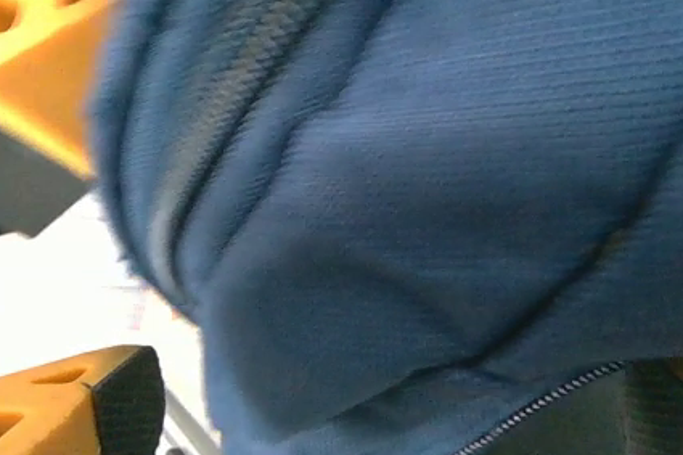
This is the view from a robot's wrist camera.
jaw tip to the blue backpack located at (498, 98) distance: 5.3 cm
